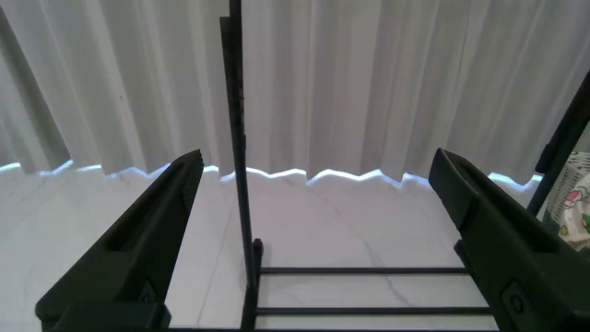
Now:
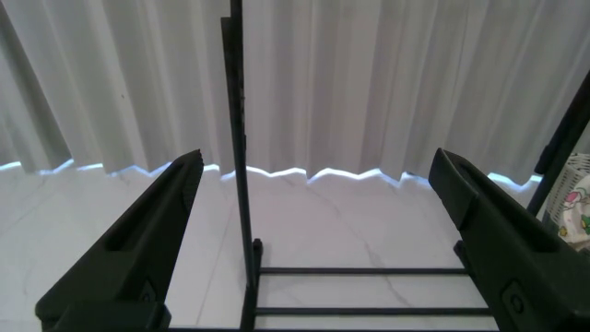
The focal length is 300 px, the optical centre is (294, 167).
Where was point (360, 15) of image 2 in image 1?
[360, 14]
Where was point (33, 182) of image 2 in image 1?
[33, 183]
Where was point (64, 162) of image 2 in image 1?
[64, 163]
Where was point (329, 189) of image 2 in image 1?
[330, 190]
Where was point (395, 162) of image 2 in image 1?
[397, 163]
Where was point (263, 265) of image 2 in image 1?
[263, 265]
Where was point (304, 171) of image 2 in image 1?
[304, 173]
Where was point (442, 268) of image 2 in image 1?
[442, 268]
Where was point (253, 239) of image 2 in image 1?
[254, 239]
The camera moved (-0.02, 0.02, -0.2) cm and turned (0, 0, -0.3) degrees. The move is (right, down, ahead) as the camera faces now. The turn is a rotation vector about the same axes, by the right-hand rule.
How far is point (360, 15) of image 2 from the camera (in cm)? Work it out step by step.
Same point in image 1: (360, 14)
Lens distortion: small
Corrected for the turn = (360, 14) rotated by (0, 0, 0.3) degrees = (361, 14)
Disparity in x = 361 - 360 = 1 px, too small to triangulate
Depth ≈ 112.7 cm
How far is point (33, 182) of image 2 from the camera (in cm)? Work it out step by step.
Same point in image 1: (33, 183)
Lens distortion: small
Corrected for the turn = (33, 183) rotated by (0, 0, 0.3) degrees = (33, 182)
Disparity in x = 33 - 33 = 0 px, too small to triangulate
Depth ≈ 132.7 cm
